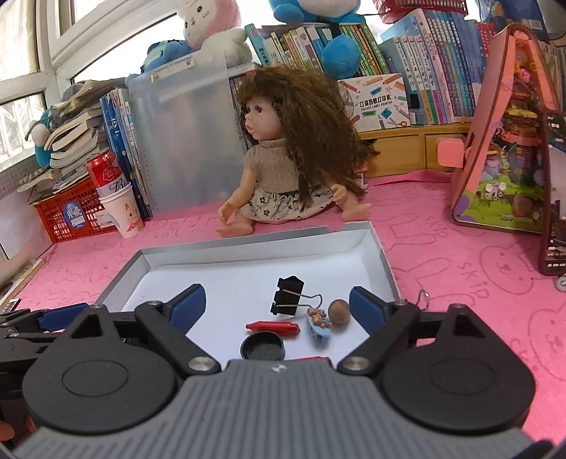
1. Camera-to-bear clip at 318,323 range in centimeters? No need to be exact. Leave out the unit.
19
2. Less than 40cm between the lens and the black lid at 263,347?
yes
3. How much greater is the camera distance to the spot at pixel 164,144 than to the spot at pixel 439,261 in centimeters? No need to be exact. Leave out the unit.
24
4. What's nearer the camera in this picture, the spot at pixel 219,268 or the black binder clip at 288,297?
black binder clip at 288,297
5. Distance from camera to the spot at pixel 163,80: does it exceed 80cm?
no
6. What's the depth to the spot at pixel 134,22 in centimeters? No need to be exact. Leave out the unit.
50
